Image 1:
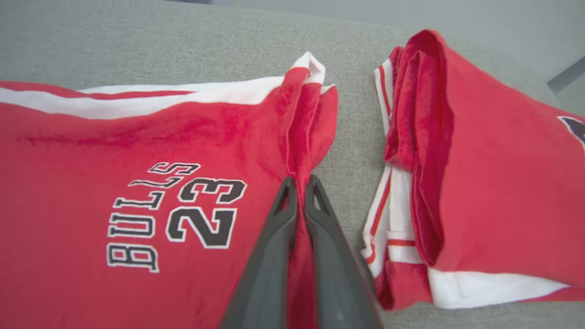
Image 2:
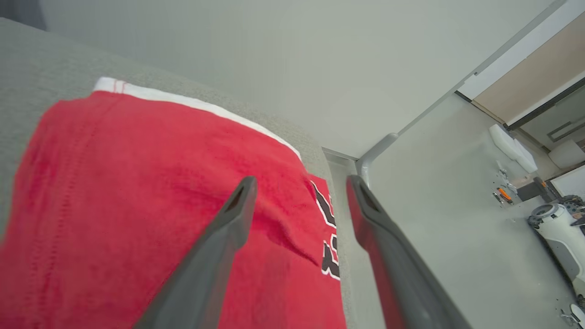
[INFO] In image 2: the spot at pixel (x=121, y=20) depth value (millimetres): 451
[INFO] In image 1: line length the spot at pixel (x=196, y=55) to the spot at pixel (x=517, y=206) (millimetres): 257
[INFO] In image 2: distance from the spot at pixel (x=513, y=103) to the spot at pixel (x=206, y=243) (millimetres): 3266
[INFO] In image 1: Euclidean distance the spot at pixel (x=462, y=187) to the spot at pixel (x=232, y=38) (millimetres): 215
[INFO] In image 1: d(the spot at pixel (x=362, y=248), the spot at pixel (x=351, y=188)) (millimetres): 39
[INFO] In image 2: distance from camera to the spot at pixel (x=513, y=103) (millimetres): 2258
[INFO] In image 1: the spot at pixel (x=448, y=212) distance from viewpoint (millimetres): 113
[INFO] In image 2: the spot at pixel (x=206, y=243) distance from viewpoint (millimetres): 72
